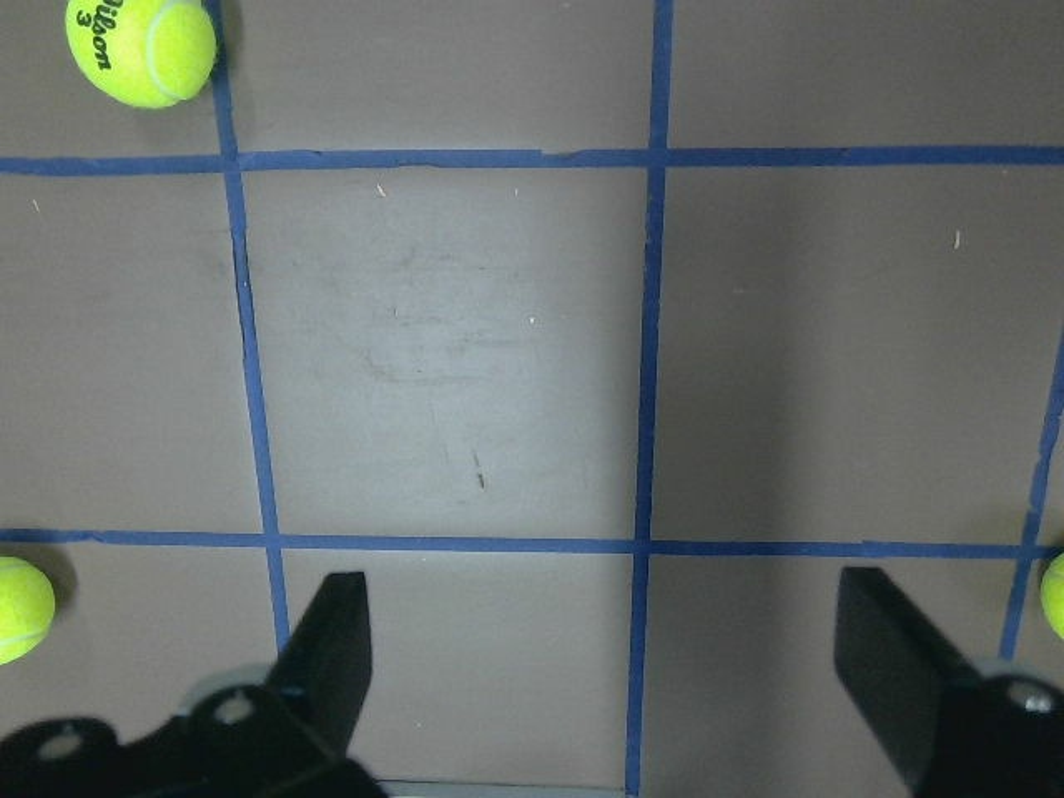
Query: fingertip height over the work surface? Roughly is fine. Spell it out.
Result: Thirty centimetres
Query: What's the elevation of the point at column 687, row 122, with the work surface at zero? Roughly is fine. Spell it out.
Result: Zero centimetres
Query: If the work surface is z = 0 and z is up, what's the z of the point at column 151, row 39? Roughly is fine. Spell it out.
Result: Six centimetres
